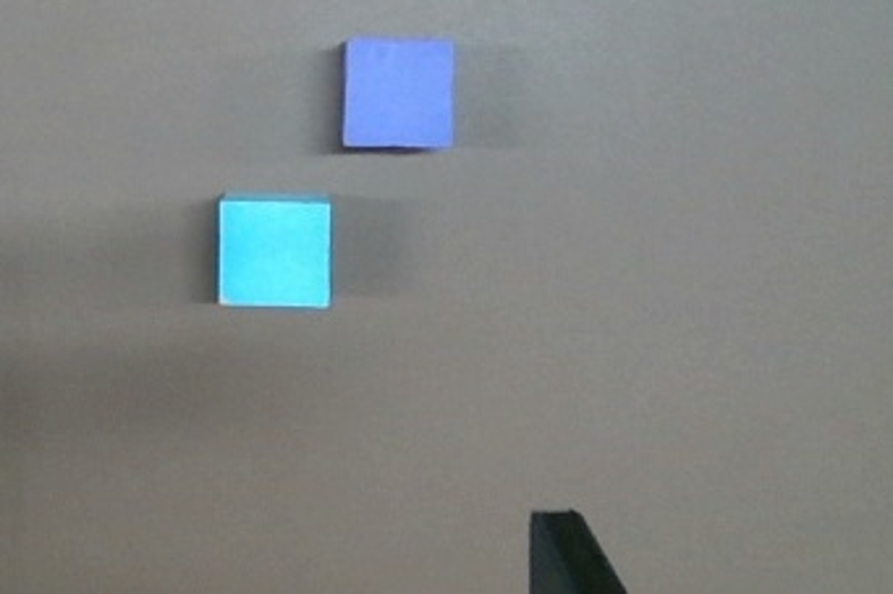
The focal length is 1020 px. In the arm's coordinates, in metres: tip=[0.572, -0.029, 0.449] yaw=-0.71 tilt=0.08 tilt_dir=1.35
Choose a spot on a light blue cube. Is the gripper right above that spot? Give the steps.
Light blue cube: pixel (276, 236)
Going straight down, the gripper lands at: (302, 236)
Offset right in the picture ≈ -0.014 m
Offset up in the picture ≈ 0.000 m
Picture right, in the arm's axes = (cos(yaw), sin(yaw)) = (cos(-0.71), sin(-0.71)) = (0.758, -0.652)
Picture up, in the arm's axes = (-sin(yaw), cos(yaw)) = (0.652, 0.758)
Move = offset right · picture right + offset up · picture up = -0.014 · (0.758, -0.652) + 0.000 · (0.652, 0.758) = (-0.011, 0.009) m
Target = tip + move = (0.572, -0.029) + (-0.011, 0.009) = (0.561, -0.020) m
Length of the move = √((-0.011)² + 0.009²) = 0.014 m
Lined up (within 0.02 m)? 0.014 < 0.02, so yes
